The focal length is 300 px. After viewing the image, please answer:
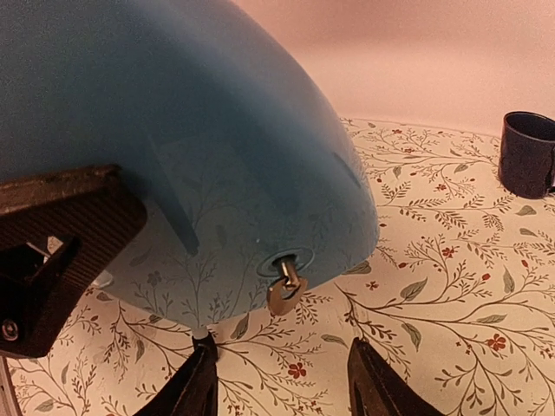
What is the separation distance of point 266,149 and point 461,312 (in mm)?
235

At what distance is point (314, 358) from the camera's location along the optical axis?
0.696 ft

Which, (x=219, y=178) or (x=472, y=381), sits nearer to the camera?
(x=219, y=178)

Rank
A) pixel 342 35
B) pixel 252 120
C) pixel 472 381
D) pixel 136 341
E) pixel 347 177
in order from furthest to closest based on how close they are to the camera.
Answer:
pixel 342 35
pixel 136 341
pixel 472 381
pixel 347 177
pixel 252 120

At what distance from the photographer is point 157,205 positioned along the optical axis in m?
0.06

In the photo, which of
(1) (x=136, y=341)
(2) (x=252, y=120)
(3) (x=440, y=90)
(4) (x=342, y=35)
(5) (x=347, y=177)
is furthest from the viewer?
(4) (x=342, y=35)

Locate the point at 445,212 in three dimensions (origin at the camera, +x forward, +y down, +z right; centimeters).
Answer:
(30.3, 0.7, 19.1)

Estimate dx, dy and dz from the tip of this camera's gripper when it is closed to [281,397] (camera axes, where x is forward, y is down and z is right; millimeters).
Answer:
(97, 91, 1)

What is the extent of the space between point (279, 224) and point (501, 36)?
1.699 feet

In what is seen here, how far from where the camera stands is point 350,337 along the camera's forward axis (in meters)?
0.22

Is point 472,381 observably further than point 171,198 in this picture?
Yes

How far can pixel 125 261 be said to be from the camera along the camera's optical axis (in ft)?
0.23

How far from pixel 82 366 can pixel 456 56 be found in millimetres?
683

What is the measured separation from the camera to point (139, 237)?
66 mm

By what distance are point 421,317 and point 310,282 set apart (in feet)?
0.54

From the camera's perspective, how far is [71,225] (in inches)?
1.82

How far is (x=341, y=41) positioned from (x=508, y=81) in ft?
1.05

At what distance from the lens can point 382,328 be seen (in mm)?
218

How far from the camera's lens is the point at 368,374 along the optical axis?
7.2 cm

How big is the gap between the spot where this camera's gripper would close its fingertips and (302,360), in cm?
13.9

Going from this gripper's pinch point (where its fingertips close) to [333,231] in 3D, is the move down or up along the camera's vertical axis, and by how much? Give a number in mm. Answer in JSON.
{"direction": "up", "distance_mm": 44}

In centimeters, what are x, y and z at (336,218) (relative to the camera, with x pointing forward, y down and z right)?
(9.0, 0.4, 1.8)

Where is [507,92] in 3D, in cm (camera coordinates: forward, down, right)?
(37.4, -19.5, 39.1)

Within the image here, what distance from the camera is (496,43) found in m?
0.34

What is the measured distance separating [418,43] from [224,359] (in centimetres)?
54.3

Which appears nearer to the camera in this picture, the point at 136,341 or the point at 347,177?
the point at 347,177

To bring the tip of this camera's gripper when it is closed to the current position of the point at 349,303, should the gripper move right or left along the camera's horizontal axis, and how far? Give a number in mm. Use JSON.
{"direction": "right", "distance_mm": 61}
